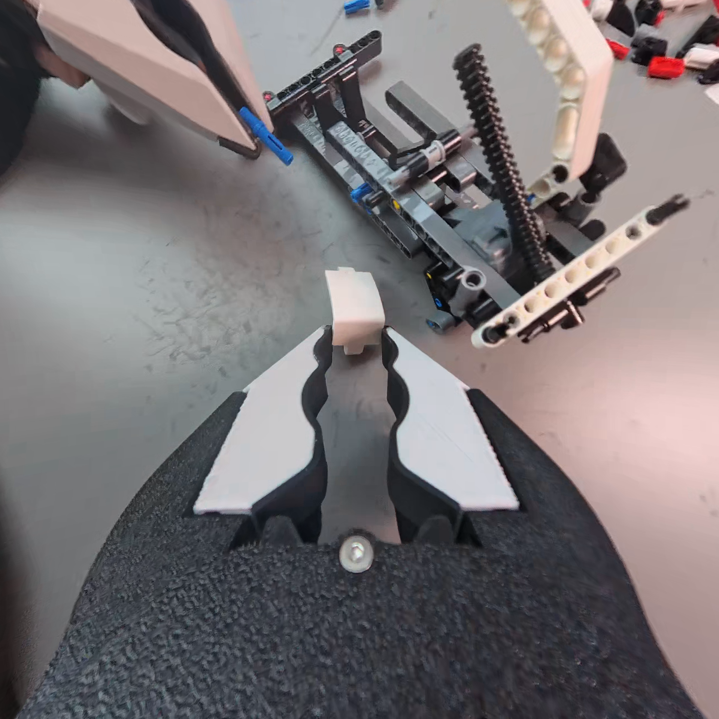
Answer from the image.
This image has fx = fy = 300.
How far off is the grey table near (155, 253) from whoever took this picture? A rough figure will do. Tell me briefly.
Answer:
Roughly 17 centimetres from the viewpoint.
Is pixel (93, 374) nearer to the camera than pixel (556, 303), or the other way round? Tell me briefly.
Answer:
Pixel (556, 303).
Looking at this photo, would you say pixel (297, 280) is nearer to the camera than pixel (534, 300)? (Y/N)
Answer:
N
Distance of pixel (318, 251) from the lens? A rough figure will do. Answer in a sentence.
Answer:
The camera is 17 centimetres from pixel (318, 251).
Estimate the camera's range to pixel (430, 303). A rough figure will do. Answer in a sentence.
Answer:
It's 16 centimetres away.
